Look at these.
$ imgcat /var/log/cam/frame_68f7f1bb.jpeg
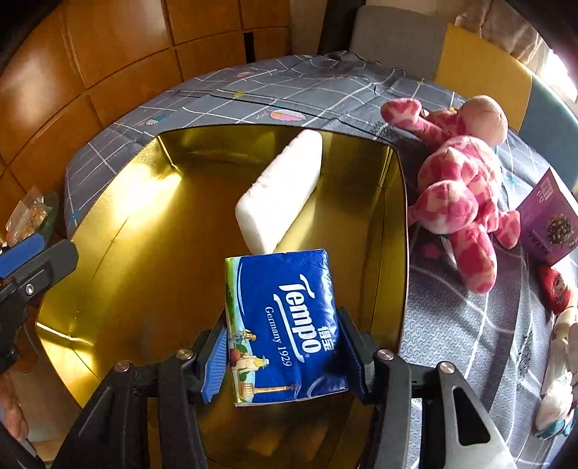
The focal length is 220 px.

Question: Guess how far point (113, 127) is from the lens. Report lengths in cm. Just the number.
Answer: 42.4

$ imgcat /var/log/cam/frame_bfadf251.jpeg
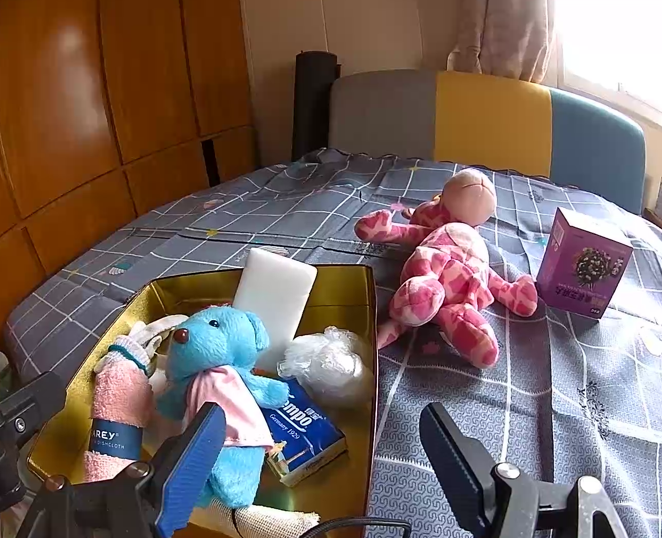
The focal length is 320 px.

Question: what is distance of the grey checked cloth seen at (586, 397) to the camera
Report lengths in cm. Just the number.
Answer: 21.2

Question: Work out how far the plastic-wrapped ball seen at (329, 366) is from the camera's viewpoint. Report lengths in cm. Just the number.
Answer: 21.5

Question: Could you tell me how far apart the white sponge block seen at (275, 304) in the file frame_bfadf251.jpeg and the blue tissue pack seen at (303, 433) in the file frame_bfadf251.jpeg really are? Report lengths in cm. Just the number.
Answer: 10.3

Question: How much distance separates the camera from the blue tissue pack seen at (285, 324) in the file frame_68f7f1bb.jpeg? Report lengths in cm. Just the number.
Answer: 9.4

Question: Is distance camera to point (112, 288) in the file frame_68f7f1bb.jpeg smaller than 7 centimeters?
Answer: no

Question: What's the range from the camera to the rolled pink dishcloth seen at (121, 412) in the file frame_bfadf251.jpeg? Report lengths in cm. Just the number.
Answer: 17.1

